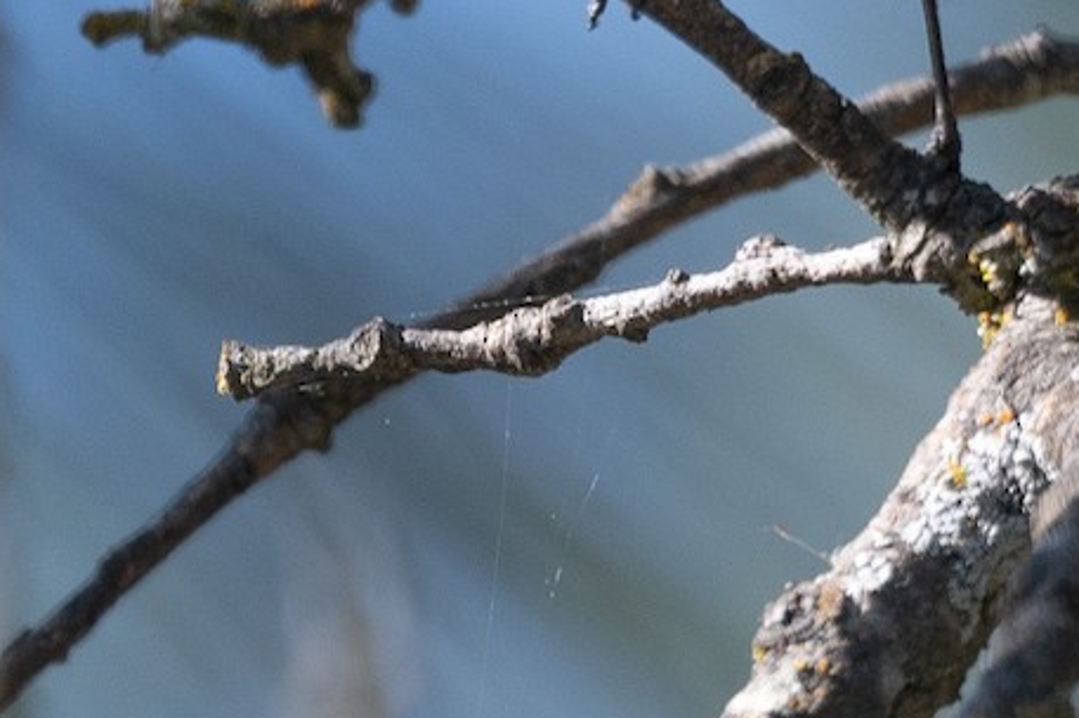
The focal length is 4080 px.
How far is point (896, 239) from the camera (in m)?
0.31
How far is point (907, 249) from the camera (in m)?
0.30
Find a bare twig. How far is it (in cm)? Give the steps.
Location: (548, 324)
Edges: (220, 388), (907, 256)
Size in pixels = √((907 - 220)² + (388 - 256)²) = 700 px
True size ≈ 5.2 cm
Distance = focal length × true size / size in pixels = 4080 × 5.2 / 700 = 30.3 cm
